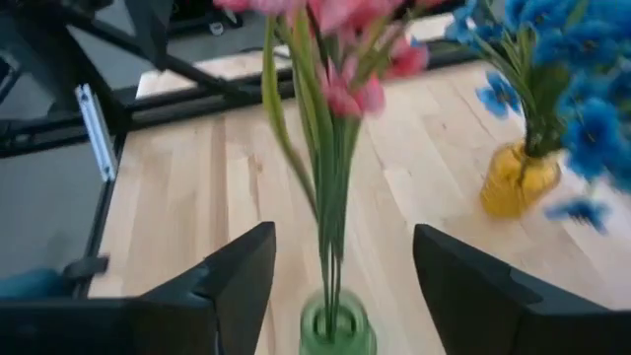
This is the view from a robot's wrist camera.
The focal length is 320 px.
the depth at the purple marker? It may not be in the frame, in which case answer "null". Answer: null
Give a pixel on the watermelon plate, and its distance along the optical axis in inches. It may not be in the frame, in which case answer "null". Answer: null
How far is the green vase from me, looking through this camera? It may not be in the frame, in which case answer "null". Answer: Roughly 9.1 inches
